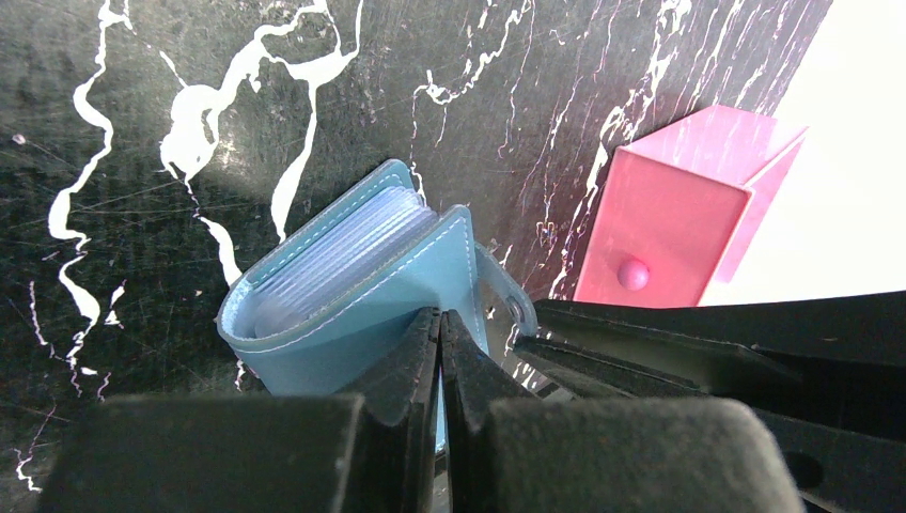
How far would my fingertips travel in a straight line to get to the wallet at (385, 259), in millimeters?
31
